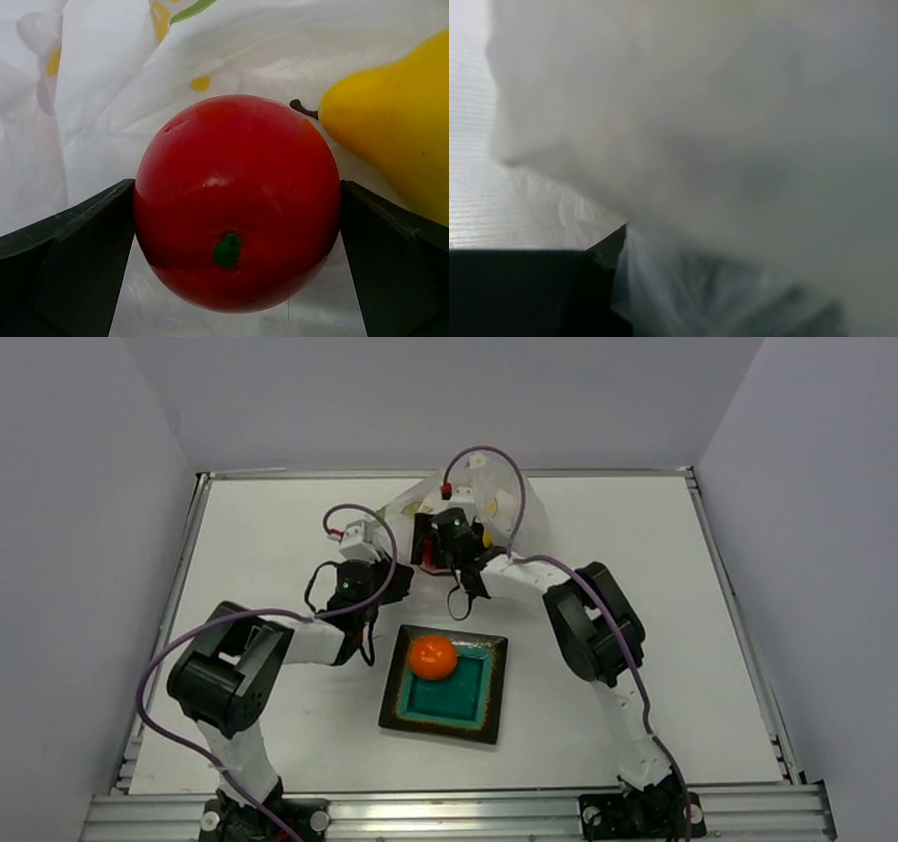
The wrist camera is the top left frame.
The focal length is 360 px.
<question>How far is the bag at (86, 31) from the end effector fingertips (cm)? No need to be exact. Digits only.</question>
<answer>13</answer>
<question>How far is the red round fruit at (235, 194) from the end effector fingertips (cm)? No need to be exact. Digits only.</question>
<answer>5</answer>
